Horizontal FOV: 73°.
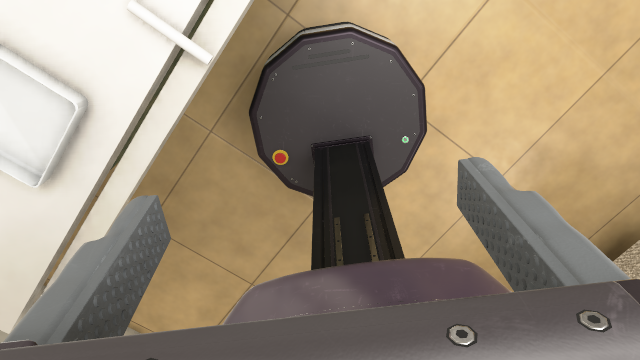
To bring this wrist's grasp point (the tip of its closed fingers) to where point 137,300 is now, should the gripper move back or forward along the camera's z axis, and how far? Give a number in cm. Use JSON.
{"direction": "back", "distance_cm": 3.0}

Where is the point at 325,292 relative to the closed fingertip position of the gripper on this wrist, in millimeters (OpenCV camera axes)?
(8, 89, 207)

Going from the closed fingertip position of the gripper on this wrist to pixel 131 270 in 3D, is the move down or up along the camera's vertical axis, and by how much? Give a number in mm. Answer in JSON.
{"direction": "down", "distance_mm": 20}

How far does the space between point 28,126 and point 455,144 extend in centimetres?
129.9

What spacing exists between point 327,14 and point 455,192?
0.80 meters

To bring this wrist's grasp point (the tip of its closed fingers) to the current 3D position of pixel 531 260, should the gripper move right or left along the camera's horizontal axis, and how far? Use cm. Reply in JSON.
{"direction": "right", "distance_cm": 5.6}

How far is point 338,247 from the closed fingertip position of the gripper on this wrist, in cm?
62.0

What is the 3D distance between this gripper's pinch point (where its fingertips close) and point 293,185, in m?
1.17

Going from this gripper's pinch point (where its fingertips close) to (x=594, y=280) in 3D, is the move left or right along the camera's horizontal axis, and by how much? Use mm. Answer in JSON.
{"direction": "right", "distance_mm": 63}

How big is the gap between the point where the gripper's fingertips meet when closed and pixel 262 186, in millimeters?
1474

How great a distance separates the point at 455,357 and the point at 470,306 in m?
0.01

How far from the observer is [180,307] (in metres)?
1.86

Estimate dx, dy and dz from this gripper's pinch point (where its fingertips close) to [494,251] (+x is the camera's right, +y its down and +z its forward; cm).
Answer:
(5.7, 1.4, -3.1)

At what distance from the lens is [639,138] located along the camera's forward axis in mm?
1546

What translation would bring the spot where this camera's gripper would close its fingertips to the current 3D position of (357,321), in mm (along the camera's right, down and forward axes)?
(10, 16, -90)

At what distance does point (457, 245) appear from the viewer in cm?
173.4

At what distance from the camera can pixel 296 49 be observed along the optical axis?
1164mm

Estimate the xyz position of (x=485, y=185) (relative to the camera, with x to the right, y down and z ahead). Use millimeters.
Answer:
(53, 2, 138)

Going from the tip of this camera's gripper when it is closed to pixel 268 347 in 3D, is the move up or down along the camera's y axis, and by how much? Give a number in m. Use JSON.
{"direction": "down", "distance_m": 0.020}

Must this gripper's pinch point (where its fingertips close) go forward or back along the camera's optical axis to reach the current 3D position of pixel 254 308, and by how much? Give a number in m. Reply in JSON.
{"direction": "forward", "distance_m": 0.215}
